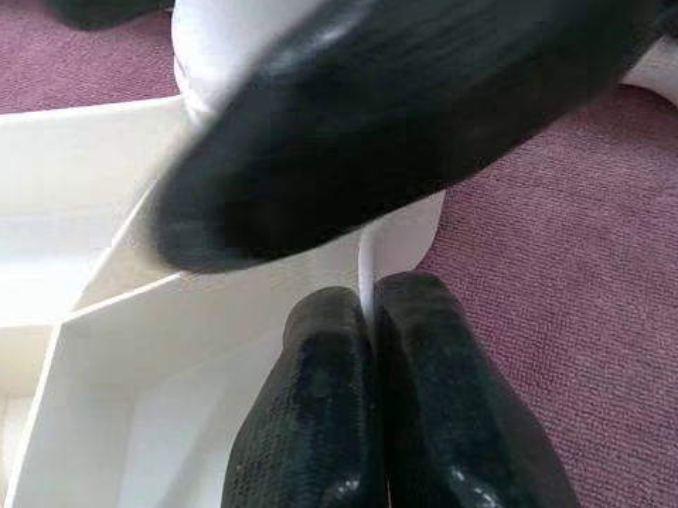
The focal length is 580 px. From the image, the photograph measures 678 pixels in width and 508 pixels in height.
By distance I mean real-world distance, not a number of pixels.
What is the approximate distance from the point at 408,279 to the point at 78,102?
0.196 metres

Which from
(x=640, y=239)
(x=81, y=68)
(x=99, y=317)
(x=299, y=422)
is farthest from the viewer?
(x=81, y=68)

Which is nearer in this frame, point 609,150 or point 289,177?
point 289,177

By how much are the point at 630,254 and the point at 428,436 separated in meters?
0.142

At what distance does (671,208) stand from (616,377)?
64 millimetres

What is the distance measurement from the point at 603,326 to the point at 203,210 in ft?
0.441

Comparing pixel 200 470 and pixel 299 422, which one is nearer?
pixel 299 422

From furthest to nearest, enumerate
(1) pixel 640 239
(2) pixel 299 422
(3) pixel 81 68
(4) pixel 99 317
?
1. (3) pixel 81 68
2. (1) pixel 640 239
3. (4) pixel 99 317
4. (2) pixel 299 422

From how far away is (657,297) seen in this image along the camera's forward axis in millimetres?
167

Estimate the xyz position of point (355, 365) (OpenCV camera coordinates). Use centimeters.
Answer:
(0.2, 1.3, 6.8)

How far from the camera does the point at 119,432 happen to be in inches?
5.79

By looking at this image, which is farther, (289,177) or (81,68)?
(81,68)

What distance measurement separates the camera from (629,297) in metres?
0.167

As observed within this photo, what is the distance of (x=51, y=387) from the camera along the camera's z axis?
0.126m

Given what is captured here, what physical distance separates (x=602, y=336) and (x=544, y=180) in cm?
5.7

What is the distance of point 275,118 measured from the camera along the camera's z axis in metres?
0.061

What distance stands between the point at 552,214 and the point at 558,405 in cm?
6.3

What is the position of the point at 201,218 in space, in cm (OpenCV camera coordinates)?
(-1.6, -0.4, 6.6)

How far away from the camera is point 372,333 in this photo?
0.084 metres

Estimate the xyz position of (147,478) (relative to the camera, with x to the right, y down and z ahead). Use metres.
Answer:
(-0.050, 0.059, 0.147)

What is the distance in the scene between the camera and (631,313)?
16.5 centimetres

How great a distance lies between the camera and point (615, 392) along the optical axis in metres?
0.151

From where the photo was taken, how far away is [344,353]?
0.069 m
